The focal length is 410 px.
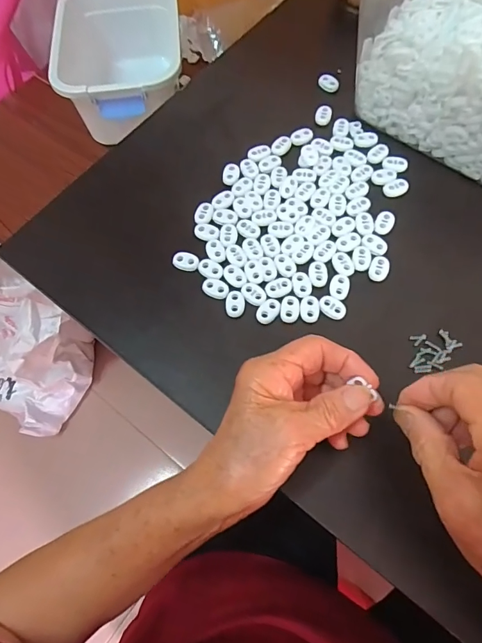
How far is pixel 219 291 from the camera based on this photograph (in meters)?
0.338

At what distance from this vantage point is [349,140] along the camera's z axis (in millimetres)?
395

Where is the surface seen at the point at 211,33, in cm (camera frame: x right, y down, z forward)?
(-3.9, -38.1, 54.2)

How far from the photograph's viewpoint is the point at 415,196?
367 millimetres

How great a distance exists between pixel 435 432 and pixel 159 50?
80.1cm

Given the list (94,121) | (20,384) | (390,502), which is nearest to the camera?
(390,502)

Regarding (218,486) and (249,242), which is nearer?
(218,486)

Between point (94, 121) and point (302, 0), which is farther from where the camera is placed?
point (94, 121)

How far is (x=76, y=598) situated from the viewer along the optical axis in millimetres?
253

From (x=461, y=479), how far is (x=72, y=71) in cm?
85.8

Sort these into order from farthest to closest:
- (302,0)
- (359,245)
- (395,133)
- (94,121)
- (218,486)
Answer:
(94,121)
(302,0)
(395,133)
(359,245)
(218,486)

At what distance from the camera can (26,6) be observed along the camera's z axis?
1134 mm

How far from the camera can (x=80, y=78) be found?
75.4 cm

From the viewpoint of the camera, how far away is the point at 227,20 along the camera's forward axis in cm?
81.8

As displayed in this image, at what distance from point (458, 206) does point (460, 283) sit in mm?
78

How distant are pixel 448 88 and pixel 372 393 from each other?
0.256 meters

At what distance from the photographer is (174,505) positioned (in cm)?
22.9

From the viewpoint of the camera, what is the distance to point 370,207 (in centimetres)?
36.3

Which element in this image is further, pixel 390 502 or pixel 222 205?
pixel 222 205

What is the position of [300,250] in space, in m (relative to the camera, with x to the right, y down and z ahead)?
(0.051, -0.060, 0.350)

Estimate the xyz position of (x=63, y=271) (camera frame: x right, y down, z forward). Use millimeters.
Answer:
(-157, -44, 361)

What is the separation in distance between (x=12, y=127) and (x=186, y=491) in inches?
29.60

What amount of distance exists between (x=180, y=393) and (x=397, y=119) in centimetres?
31.7
